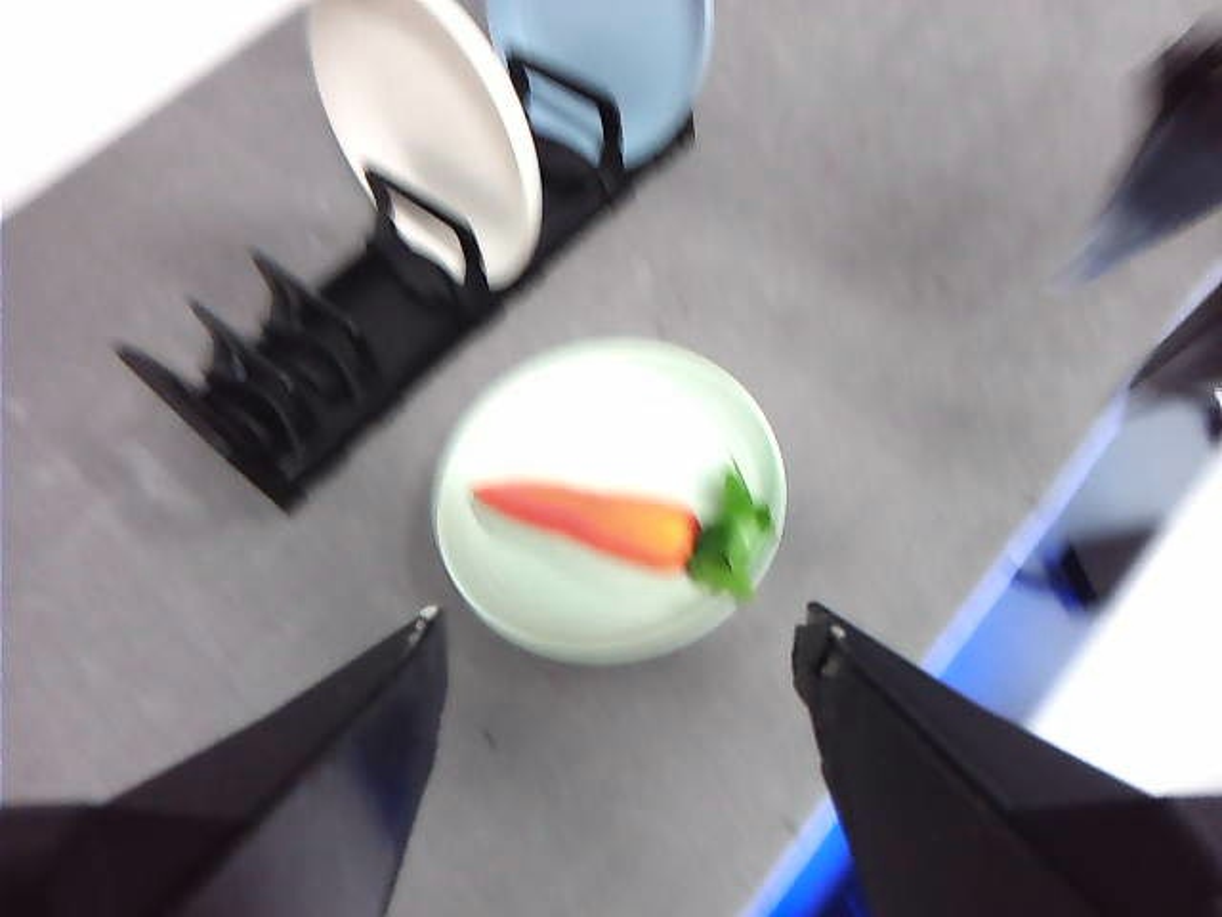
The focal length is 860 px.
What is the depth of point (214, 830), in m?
0.071
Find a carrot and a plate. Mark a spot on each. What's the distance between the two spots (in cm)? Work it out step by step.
Carrot: at (652, 533), depth ≈ 47.9 cm
Plate: at (608, 415), depth ≈ 54.3 cm
Offset across the image ≈ 7.4 cm
Depth offset = 54.3 - 47.9 = 6.4 cm
Distance = sqrt(offset across the image^2 + depth offset^2) = sqrt(7.4^2 + 6.4^2) = 9.8 cm
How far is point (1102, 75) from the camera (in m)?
0.638
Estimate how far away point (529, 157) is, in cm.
49.2
